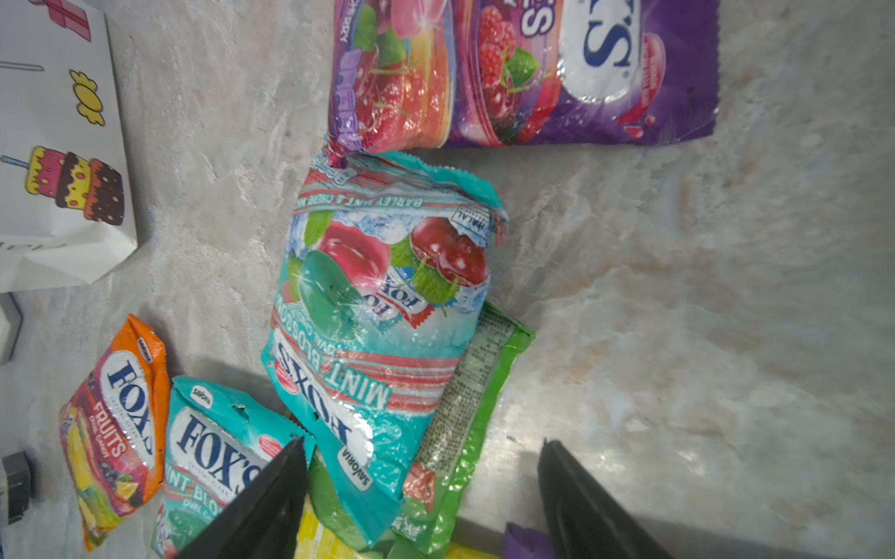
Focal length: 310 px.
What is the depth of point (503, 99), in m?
0.131
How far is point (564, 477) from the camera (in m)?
0.076
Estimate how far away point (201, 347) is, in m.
0.251
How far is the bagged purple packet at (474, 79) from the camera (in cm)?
12.7
